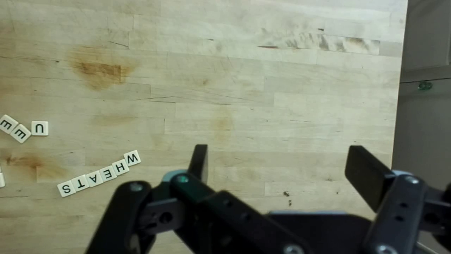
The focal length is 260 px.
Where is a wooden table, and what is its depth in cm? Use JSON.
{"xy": [212, 56], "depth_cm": 37.8}
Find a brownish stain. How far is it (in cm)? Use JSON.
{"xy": [99, 67], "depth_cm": 35.0}
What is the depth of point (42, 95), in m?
0.340
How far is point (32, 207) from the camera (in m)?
0.348
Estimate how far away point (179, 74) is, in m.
0.371
